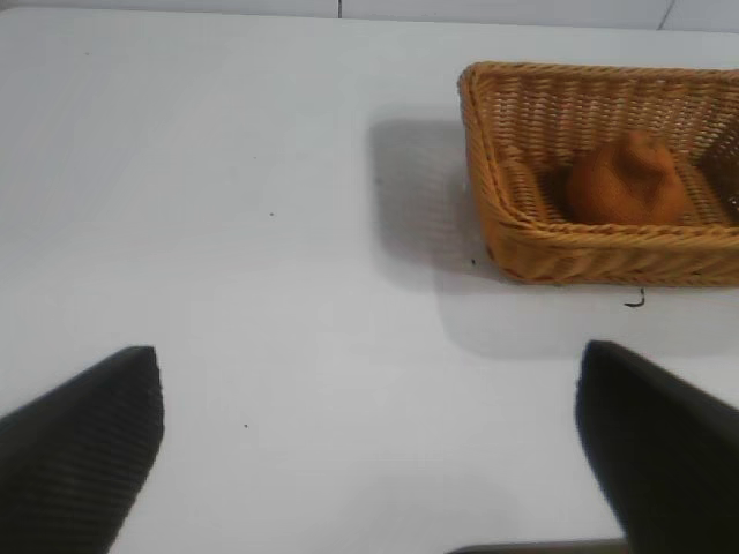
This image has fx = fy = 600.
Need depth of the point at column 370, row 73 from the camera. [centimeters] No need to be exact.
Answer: ~61 centimeters
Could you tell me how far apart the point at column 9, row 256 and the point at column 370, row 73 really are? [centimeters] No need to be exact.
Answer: ~36 centimeters
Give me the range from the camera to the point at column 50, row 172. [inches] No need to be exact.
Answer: ~19 inches
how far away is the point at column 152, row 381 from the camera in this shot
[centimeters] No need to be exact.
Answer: ~12 centimeters
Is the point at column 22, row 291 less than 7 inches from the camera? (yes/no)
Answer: no
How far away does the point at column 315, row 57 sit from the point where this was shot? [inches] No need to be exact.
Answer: ~24 inches
